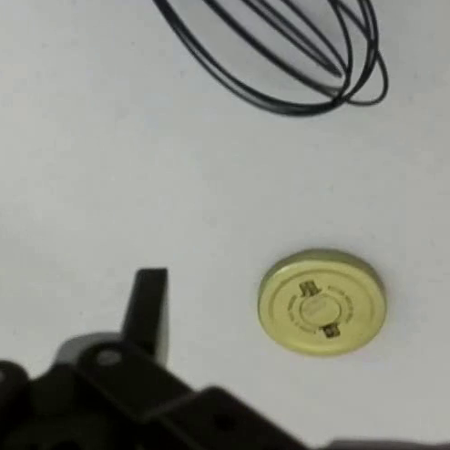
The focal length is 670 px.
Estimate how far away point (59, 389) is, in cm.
11.4
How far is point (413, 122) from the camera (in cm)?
30.3
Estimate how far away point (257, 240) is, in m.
0.347
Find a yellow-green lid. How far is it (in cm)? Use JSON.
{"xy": [322, 303], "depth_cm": 35.5}
